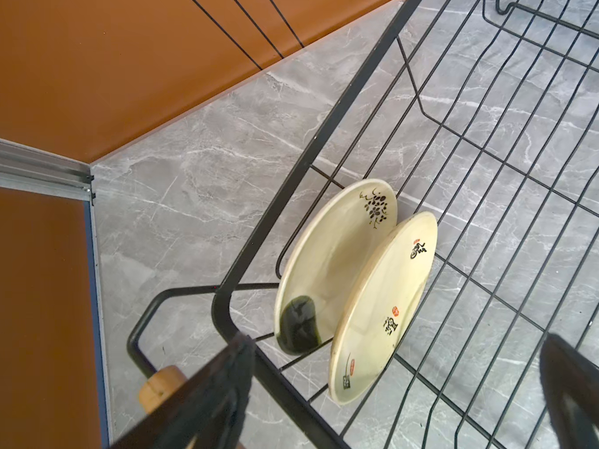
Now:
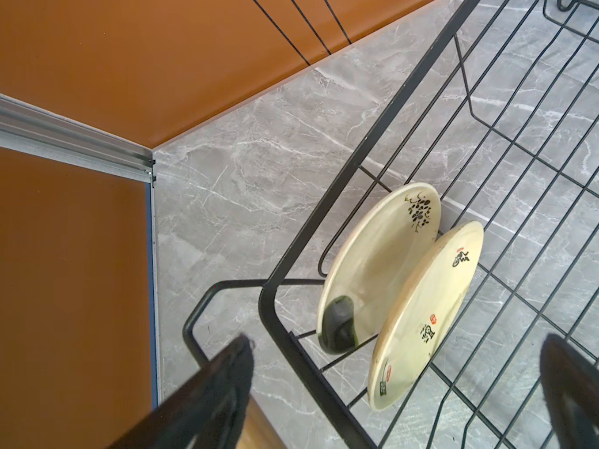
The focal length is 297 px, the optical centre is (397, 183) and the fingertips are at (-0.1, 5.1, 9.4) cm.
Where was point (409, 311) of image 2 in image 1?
[370, 305]
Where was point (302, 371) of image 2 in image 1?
[261, 373]
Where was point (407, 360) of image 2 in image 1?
[370, 353]
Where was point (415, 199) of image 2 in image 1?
[370, 196]
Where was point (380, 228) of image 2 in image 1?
[336, 226]
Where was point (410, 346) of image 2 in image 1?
[373, 339]
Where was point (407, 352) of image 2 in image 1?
[371, 345]
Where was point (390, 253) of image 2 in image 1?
[349, 251]
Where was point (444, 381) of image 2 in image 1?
[408, 370]
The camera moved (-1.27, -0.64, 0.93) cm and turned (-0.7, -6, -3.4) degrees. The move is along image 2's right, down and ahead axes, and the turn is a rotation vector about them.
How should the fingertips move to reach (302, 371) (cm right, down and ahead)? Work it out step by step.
In image 1: (261, 373)
Lens distortion: small
Without the rotation = (261, 373) rotated by (0.7, 6, 3.4) degrees = (288, 353)
Parallax in y = 353 - 371 = -18 px
Pixels from centre = 353 - 183 = 170 px
Depth = (focal length * move down - pixels from centre * move ahead) / parallax = (297 * (-0.64) - 170 * 0.93) / (-18) = (-190.08 - 158.1) / (-18) = -348.18 / (-18) = 19.3 cm
Right of the camera ≈ -6.1 cm
Down from the camera ≈ 11.4 cm
Offset = (right, down, depth) - fingertips = (-6.1, 11.4, 19.3) - (-0.1, 5.1, 9.4) = (-6.0, 6.3, 9.9) cm
Between the fingers? no
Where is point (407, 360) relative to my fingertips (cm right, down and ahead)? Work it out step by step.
In image 1: (370, 353)
Lens distortion: small, but non-square pixels can throw off triangulation
Estimated depth ≈ 26.4 cm
Right of the camera ≈ 0.9 cm
Down from the camera ≈ 14.7 cm
Offset = (right, down, depth) - fingertips = (0.9, 14.7, 26.4) - (-0.1, 5.1, 9.4) = (1.0, 9.6, 17.0) cm
Between the fingers? no
